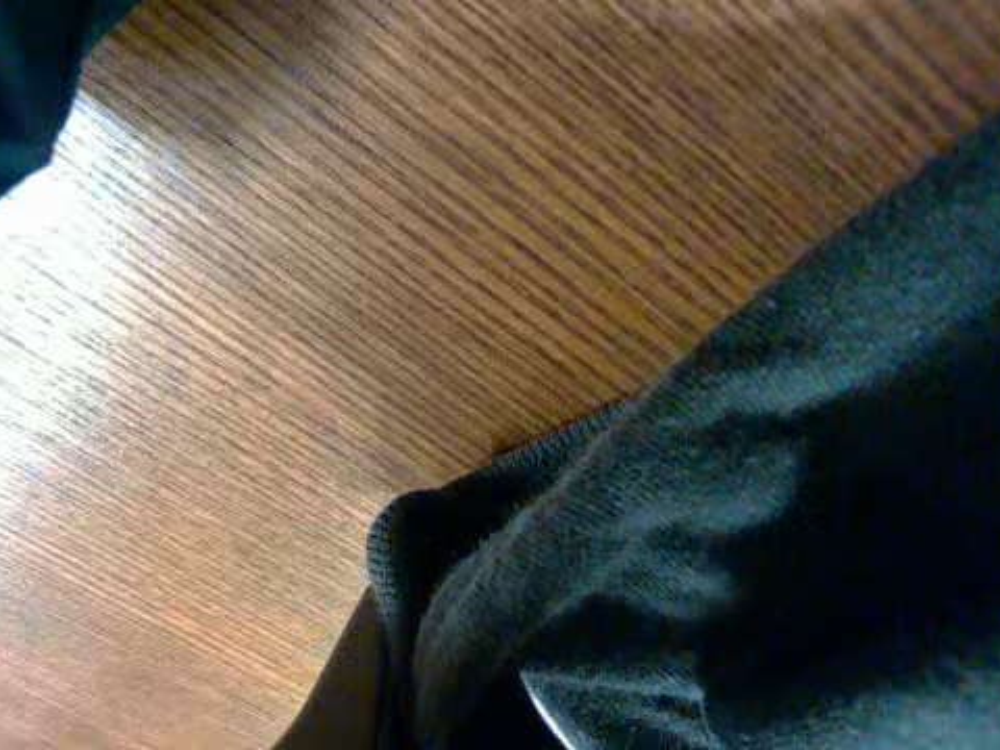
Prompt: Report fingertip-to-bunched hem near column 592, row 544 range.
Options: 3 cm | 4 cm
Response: 3 cm

